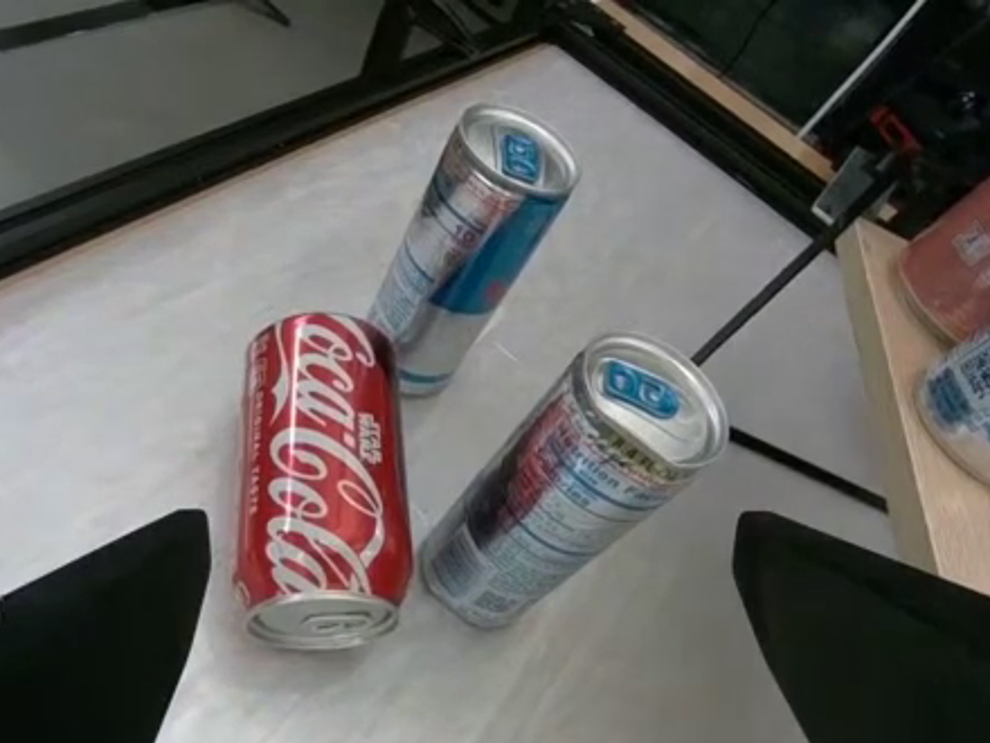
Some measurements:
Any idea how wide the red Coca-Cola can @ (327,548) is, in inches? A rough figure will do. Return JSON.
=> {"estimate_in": 2}
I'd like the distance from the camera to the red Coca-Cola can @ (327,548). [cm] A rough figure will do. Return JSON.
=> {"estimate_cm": 24}
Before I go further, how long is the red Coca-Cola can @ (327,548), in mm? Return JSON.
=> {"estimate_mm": 126}
